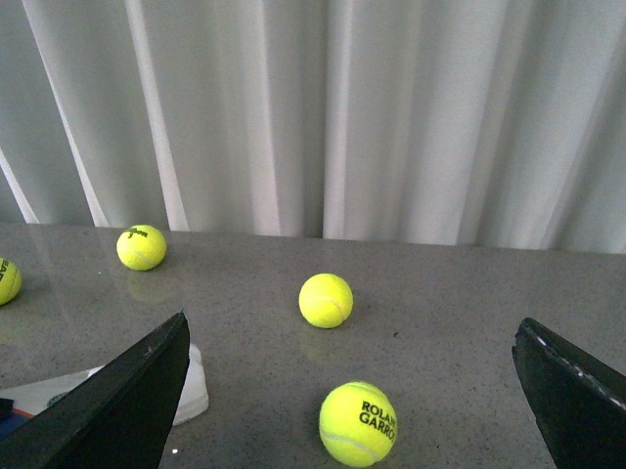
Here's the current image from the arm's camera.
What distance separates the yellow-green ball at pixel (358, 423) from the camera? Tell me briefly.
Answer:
The distance between the lens and the yellow-green ball at pixel (358, 423) is 31.4 centimetres.
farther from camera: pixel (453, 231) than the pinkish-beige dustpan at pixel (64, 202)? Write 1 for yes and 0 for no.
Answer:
I can't spot any pinkish-beige dustpan.
